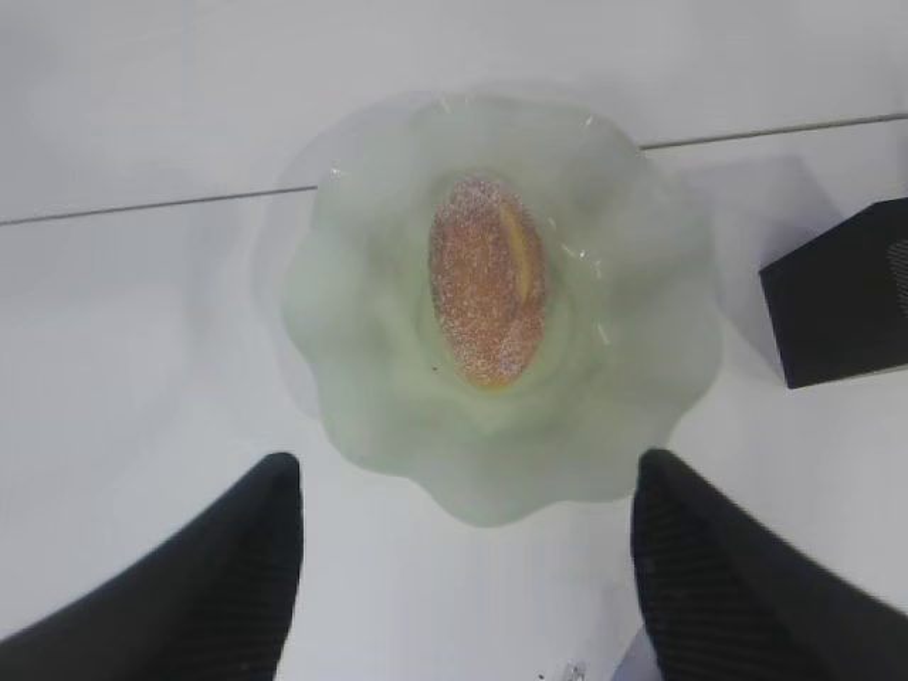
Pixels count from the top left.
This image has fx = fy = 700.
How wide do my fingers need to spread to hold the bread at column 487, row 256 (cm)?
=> 5.7
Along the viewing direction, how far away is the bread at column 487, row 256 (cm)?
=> 33.9
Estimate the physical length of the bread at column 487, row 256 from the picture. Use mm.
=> 113
